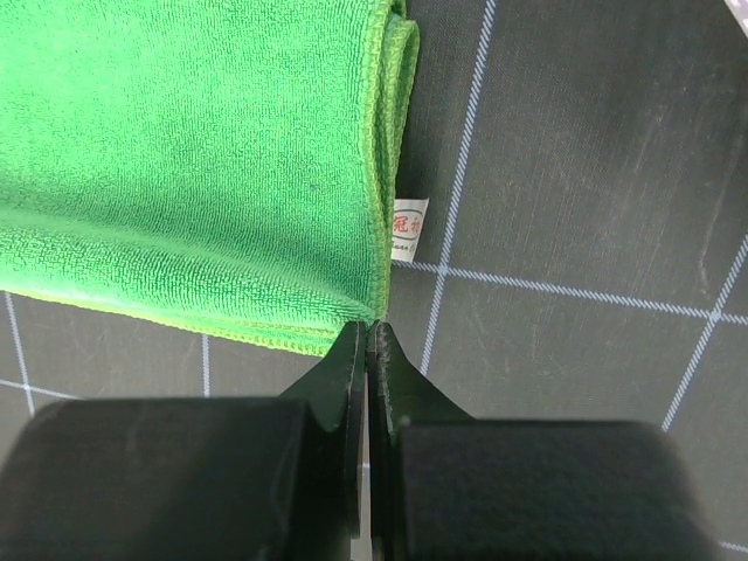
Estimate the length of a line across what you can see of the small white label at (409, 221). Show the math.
Physical size ≈ 2.5 cm
Edges: (406, 262), (411, 199)
Size in pixels = √((411 − 406)² + (262 − 199)²) = 63 px
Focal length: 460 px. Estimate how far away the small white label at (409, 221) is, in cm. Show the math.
Depth = focal length × physical size / size in pixels = 460 × 2.5 / 63 = 18.3 cm
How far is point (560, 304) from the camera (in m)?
0.181
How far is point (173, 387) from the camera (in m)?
0.233
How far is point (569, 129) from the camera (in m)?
0.159
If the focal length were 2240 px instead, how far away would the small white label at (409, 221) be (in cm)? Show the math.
Depth = focal length × physical size / size in pixels = 2240 × 2.5 / 63 = 88.9 cm
